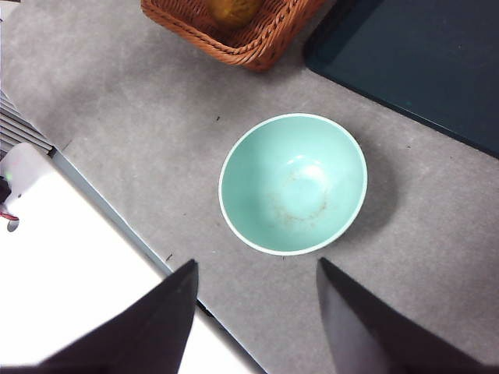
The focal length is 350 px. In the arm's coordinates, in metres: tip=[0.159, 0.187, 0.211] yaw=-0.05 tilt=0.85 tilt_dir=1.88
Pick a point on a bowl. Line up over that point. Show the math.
Bowl: at (293, 182)
Where the gripper would land: (341, 311)
Error right in the image ≈ -0.032 m
Error up in the image ≈ 0.114 m
Image right, in the arm's axes = (cos(yaw), sin(yaw)) = (cos(-0.05), sin(-0.05)) = (0.999, -0.050)
Image up, in the arm's axes = (-sin(yaw), cos(yaw)) = (0.050, 0.999)
Move = error right · image right + error up · image up = -0.032 · (0.999, -0.050) + 0.114 · (0.050, 0.999) = (-0.026, 0.115) m
New position = tip + move = (0.159, 0.187) + (-0.026, 0.115) = (0.133, 0.302) m
Distance to move = √((-0.026)² + 0.115²) = 0.118 m
Lined up before moving (within 0.02 m)? 0.118 ≥ 0.02, so no
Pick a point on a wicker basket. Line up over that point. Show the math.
Wicker basket: at (253, 47)
Where the gripper would land: (341, 311)
Error right in the image ≈ -0.047 m
Error up in the image ≈ 0.226 m
Image right, in the arm's axes = (cos(yaw), sin(yaw)) = (cos(-0.05), sin(-0.05)) = (0.999, -0.050)
Image up, in the arm's axes = (-sin(yaw), cos(yaw)) = (0.050, 0.999)
Move = error right · image right + error up · image up = -0.047 · (0.999, -0.050) + 0.226 · (0.050, 0.999) = (-0.036, 0.228) m
New position = tip + move = (0.159, 0.187) + (-0.036, 0.228) = (0.123, 0.415) m
Distance to move = √((-0.036)² + 0.228²) = 0.231 m
Lined up before moving (within 0.02 m)? 0.231 ≥ 0.02, so no
